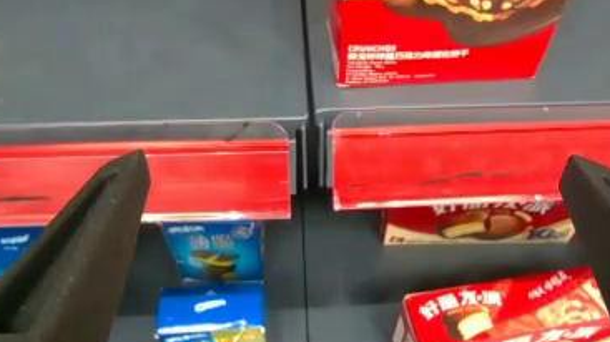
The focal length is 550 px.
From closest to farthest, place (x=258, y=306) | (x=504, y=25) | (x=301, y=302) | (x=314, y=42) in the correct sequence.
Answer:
(x=504, y=25), (x=314, y=42), (x=258, y=306), (x=301, y=302)

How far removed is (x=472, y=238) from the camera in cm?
64.1

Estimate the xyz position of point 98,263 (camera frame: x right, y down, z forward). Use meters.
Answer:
(-0.035, 0.016, 0.094)

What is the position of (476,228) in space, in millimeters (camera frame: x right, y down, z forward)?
(199, 67, 627)

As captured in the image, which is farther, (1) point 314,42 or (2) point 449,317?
(2) point 449,317

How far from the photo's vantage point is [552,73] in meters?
0.254

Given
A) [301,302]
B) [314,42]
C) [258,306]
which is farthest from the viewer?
[301,302]

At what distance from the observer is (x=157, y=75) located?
0.262m

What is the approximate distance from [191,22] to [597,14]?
210 millimetres

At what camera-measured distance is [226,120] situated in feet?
0.797

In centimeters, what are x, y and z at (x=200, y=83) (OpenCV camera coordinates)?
(-4.9, -4.1, 25.7)

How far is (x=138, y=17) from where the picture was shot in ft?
0.948

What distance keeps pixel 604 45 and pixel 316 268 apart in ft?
1.421

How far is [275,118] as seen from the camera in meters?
0.242

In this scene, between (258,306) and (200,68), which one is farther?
(258,306)

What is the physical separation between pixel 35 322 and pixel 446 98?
20.2cm

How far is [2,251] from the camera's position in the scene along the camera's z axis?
20.53 inches

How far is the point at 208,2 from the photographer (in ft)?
0.969

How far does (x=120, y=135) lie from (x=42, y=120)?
0.116ft

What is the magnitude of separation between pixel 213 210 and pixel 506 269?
47.6cm

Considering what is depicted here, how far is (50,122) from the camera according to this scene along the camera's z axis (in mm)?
244

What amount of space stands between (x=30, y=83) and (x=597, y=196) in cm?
24.6
